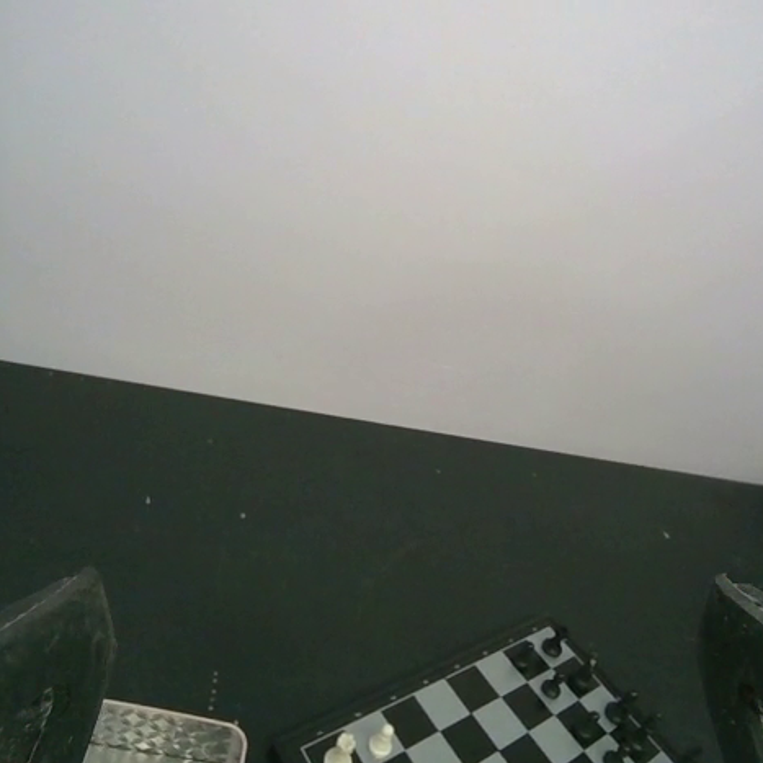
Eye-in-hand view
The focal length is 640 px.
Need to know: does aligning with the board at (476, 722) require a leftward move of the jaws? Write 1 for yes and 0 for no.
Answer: 0
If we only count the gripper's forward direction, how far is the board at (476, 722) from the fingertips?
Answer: Something like 24.8 centimetres.
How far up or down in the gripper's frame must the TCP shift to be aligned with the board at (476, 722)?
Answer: It's 34.7 centimetres down.
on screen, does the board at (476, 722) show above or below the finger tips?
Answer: The board at (476, 722) appears below the finger tips in the photo.
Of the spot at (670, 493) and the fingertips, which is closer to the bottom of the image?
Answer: The fingertips are nearer the bottom of the image than the spot at (670, 493).
